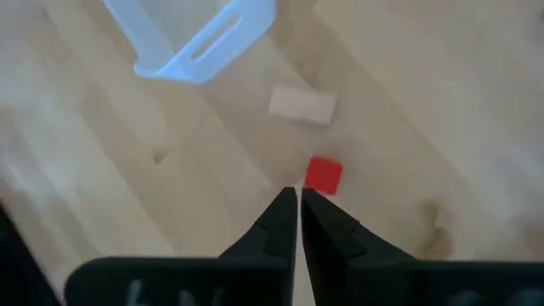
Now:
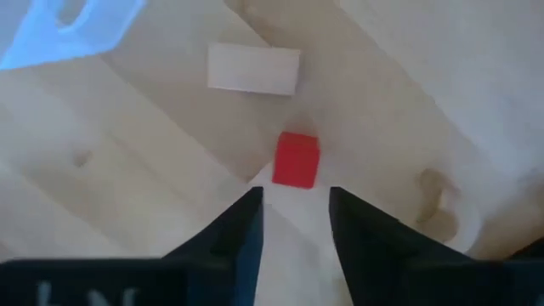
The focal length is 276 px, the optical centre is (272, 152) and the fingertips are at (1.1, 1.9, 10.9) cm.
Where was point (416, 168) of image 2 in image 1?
[419, 199]
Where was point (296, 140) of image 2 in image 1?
[323, 164]
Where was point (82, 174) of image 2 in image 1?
[155, 169]
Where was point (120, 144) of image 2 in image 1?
[191, 149]
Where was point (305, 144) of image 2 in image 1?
[330, 167]
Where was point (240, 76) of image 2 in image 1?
[292, 109]
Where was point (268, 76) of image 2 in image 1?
[311, 110]
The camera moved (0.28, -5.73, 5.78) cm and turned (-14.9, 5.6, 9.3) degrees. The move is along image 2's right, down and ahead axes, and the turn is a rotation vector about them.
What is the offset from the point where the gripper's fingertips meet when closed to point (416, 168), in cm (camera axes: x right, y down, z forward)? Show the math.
In image 1: (419, 199)
Lens distortion: small
Corrected for the turn = (419, 199) rotated by (14.9, -5.6, -9.3) degrees = (386, 105)
Shift in y = 105 - 168 = -63 px
Pixels from centre = 105 - 152 = -47 px
Depth = (focal length × move down - pixels from centre × move ahead) / shift = (276 × (-5.73) - (-47) × 5.78) / (-63) = (-1581.48 - (-271.66)) / (-63) = -1309.82 / (-63) = 20.8 cm
Right of the camera = (x - centre x) × depth / focal length = (416 - 272) × 20.8 / 276 = 10.9 cm
Down from the camera = (y - centre y) × depth / focal length = (168 - 152) × 20.8 / 276 = 1.2 cm
From the fingertips = (right, down, depth) - fingertips = (10.9, 1.2, 20.8) - (1.1, 1.9, 10.9) = (9.8, -0.7, 9.9) cm
Between the fingers? no
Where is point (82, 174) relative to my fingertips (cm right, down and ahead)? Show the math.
In image 1: (155, 169)
Lens distortion: small
Corrected for the turn = (155, 169) rotated by (14.9, -5.6, -9.3) degrees = (119, 118)
Shift in y = 118 - 174 = -56 px
Pixels from centre = 118 - 152 = -34 px
Depth = (focal length × move down - pixels from centre × move ahead) / shift = (276 × (-5.73) - (-34) × 5.78) / (-56) = (-1581.48 - (-196.52)) / (-56) = -1384.96 / (-56) = 24.7 cm
Right of the camera ≈ -17.3 cm
Down from the camera ≈ 2.0 cm
From the fingertips = (right, down, depth) - fingertips = (-17.3, 2.0, 24.7) - (1.1, 1.9, 10.9) = (-18.4, 0.1, 13.8) cm
Between the fingers? no
